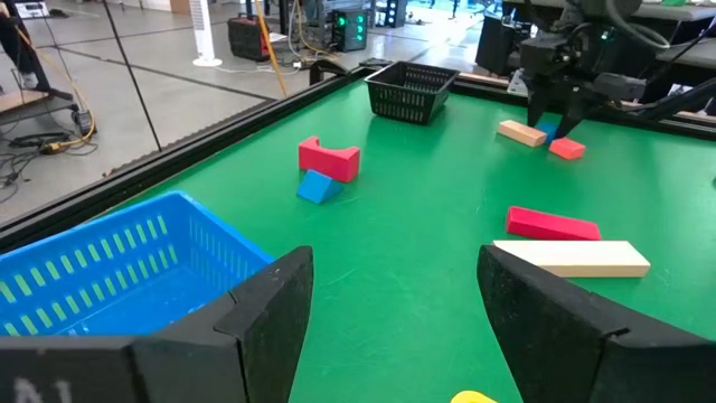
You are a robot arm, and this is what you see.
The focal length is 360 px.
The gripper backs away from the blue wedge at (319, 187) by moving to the right.
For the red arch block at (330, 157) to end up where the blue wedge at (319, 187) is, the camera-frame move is 0.9 cm to the left, 3.2 cm down and 2.3 cm back.
